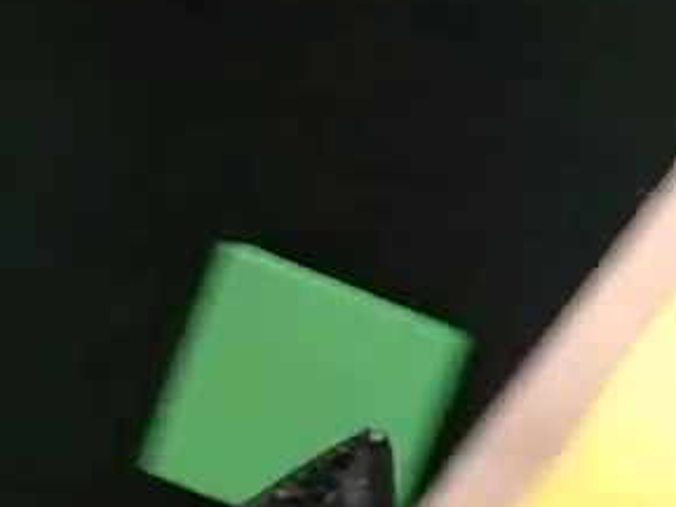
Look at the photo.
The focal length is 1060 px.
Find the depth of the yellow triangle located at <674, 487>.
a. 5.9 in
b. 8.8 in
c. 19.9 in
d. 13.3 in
a
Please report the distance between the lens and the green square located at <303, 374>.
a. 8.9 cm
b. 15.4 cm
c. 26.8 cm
b
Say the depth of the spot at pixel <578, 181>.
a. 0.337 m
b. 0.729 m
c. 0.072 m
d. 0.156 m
d
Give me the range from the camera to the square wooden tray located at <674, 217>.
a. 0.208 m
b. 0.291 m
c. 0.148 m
c
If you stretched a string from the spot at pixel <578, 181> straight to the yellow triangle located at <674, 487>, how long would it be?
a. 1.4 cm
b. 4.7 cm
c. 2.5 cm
b
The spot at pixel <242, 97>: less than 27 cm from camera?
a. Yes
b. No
a
